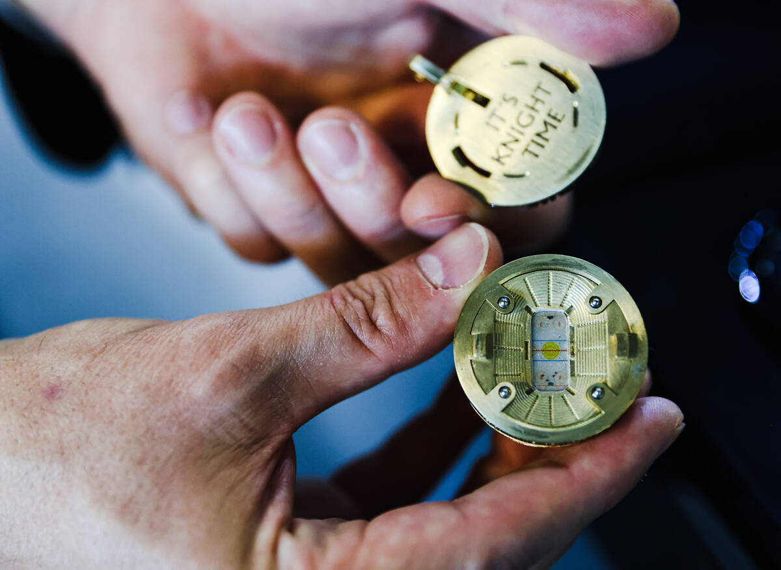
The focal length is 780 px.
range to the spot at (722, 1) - 0.244 metres.
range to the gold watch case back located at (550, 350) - 0.163 metres.
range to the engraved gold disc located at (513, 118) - 0.184 metres.
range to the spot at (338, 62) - 0.247 metres.
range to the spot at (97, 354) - 0.166 metres.
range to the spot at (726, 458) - 0.194 metres.
